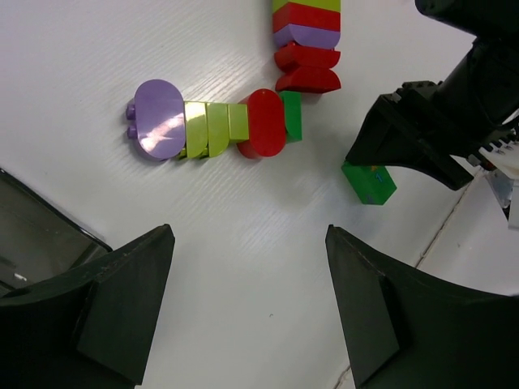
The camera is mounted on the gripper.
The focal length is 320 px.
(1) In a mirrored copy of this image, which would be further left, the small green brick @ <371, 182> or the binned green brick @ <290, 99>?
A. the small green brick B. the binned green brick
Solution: A
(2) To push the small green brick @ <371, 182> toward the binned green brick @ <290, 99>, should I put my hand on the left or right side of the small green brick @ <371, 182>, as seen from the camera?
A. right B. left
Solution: A
